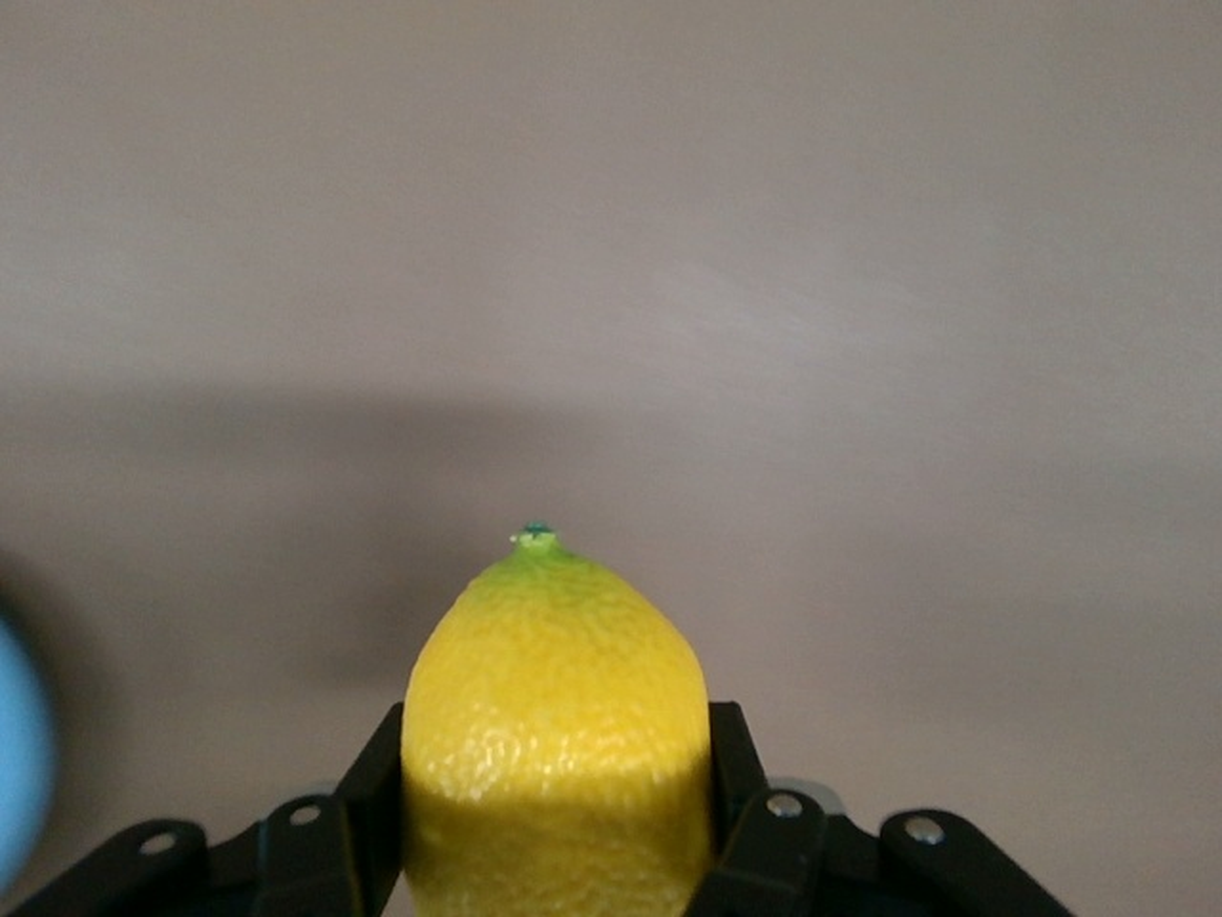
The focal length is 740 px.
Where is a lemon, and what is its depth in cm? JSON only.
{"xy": [558, 705], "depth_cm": 12.8}
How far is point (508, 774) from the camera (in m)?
0.12
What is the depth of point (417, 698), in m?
0.14
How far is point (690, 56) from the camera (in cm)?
30.0
